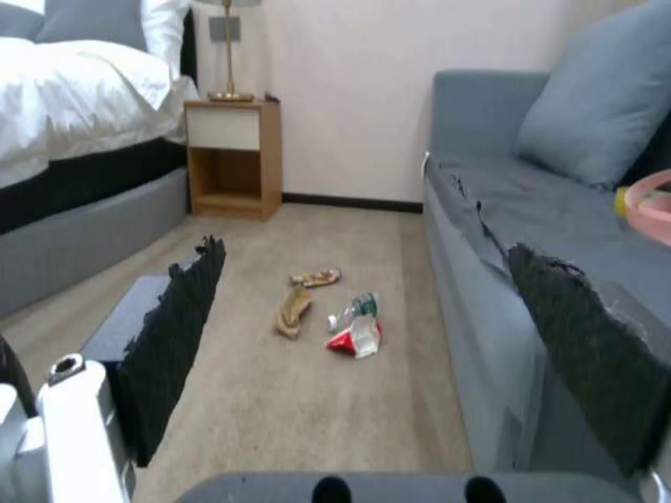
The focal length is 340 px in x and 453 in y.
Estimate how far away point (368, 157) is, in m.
1.91
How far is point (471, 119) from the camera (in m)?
1.62
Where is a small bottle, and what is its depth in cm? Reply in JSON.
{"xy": [367, 304], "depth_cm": 100.6}
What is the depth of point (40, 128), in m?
0.96
